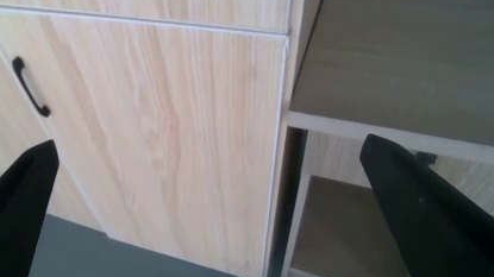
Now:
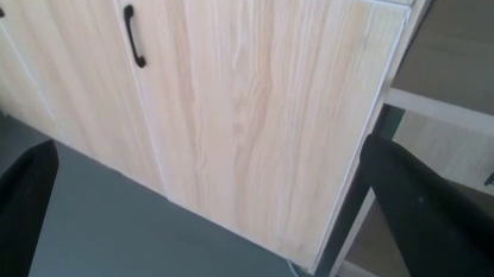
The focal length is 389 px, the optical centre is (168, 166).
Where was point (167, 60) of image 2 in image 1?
[70, 106]
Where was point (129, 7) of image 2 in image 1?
[17, 59]
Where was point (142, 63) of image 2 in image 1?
[45, 112]
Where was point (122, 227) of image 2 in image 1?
[66, 273]
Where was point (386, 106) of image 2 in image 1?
[290, 128]
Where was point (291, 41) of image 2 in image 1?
[185, 77]
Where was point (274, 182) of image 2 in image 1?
[205, 209]
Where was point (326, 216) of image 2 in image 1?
[261, 234]
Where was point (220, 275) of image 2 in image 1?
out of view
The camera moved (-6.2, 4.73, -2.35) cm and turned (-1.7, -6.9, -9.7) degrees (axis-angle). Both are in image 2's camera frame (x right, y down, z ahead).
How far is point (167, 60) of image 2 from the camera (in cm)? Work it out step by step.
In image 1: (70, 106)
Lens distortion: small
With the camera's turn undone = (70, 106) rotated by (1.7, 6.9, 9.7) degrees = (130, 84)
Parallax in x = 130 - 167 = -37 px
Pixels from centre = 130 - 168 = -38 px
Depth = (focal length · move right - pixels from centre · move ahead) / parallax = (389 · (-6.2) - (-38) · (-2.35)) / (-37) = (-2411.8 - 89.3) / (-37) = -2501.1 / (-37) = 67.6 cm
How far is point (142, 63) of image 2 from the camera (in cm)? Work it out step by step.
In image 1: (45, 112)
Lens distortion: small
With the camera's turn undone = (45, 112) rotated by (1.7, 6.9, 9.7) degrees = (106, 86)
Parallax in x = 106 - 142 = -36 px
Pixels from centre = 106 - 168 = -62 px
Depth = (focal length · move right - pixels from centre · move ahead) / parallax = (389 · (-6.2) - (-62) · (-2.35)) / (-36) = (-2411.8 - 145.7) / (-36) = -2557.5 / (-36) = 71.0 cm
